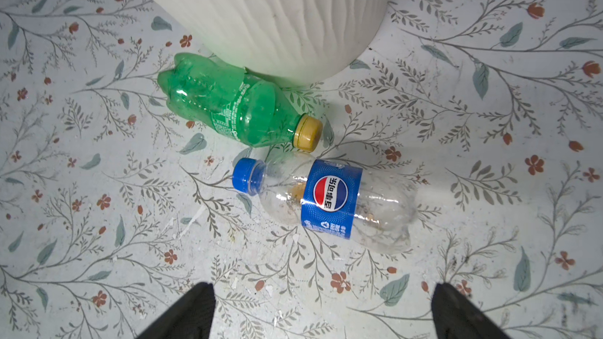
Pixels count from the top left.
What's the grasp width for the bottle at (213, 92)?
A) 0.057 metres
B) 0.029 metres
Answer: A)
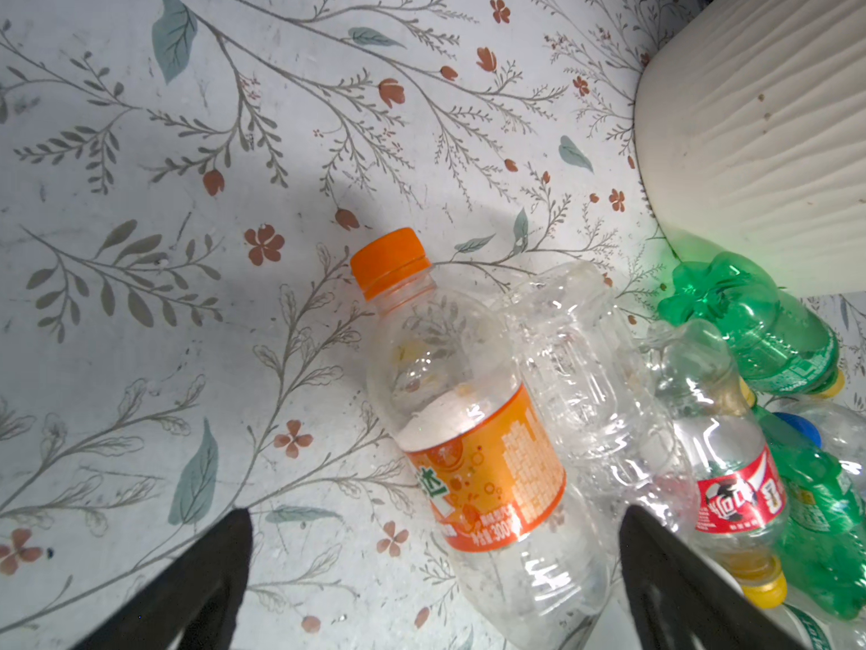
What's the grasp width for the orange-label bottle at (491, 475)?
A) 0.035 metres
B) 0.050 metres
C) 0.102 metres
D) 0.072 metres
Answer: B)
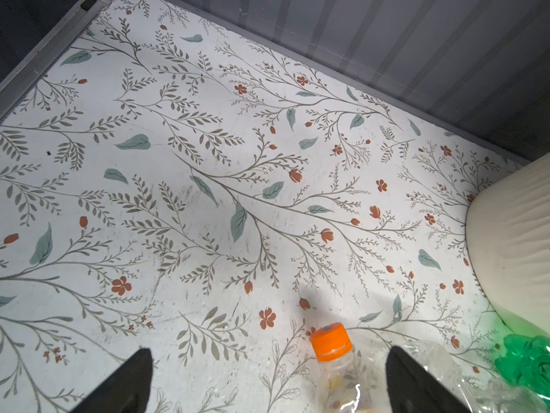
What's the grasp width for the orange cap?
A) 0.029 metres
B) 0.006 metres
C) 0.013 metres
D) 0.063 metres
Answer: A)
